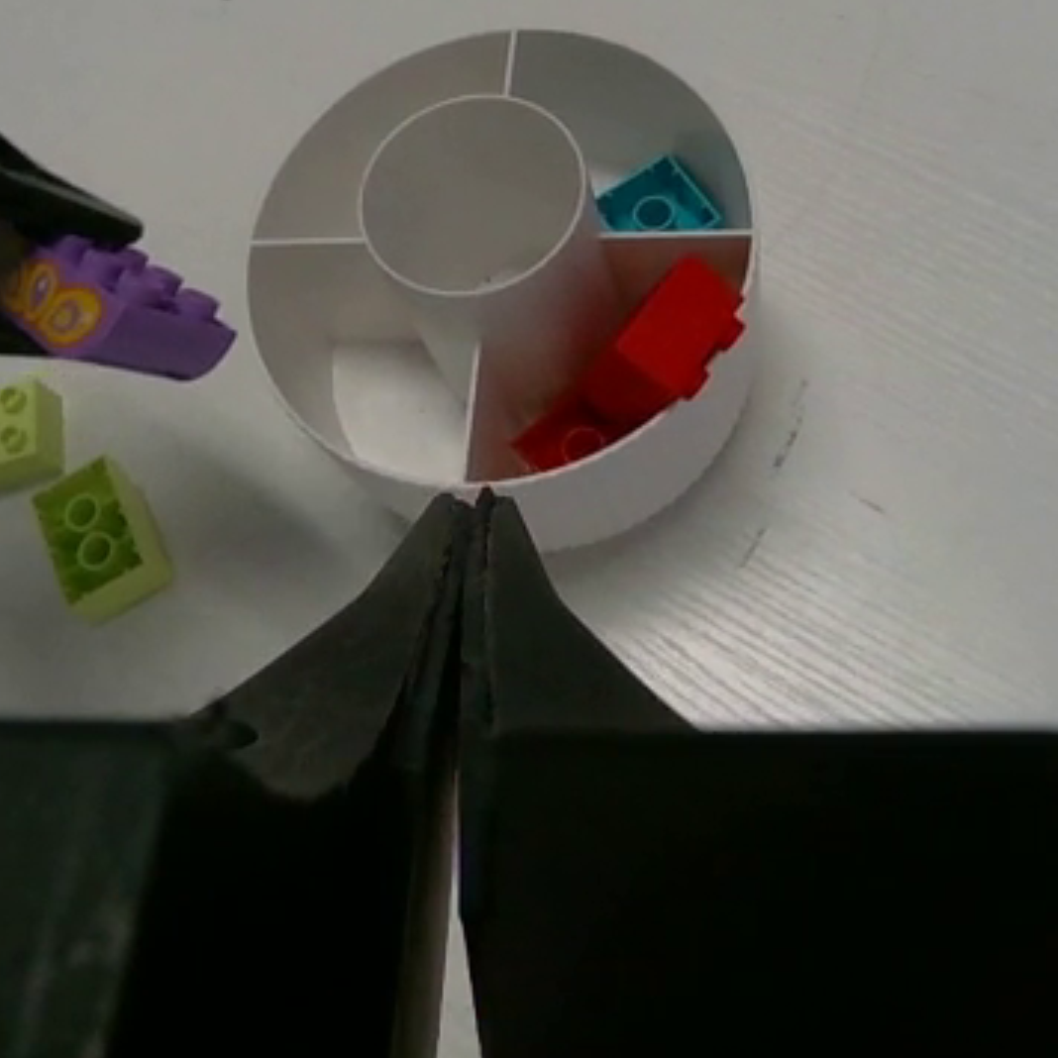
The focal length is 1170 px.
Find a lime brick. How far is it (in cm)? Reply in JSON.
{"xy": [96, 524], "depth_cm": 40.3}
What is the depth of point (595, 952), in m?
0.030
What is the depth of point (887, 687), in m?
0.351
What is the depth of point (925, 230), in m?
0.407
